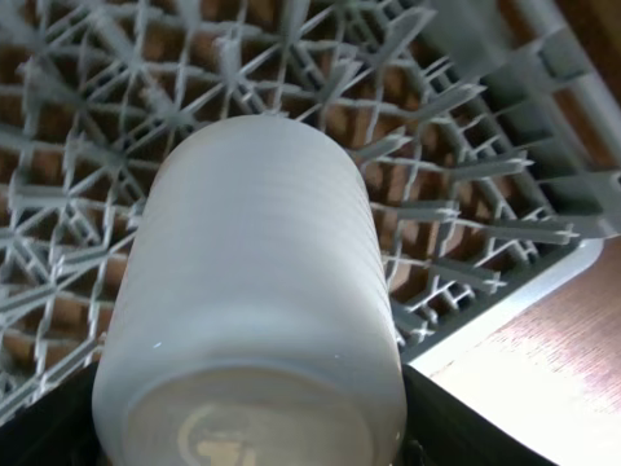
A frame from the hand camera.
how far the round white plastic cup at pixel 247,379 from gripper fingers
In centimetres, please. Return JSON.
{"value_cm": 3.0}
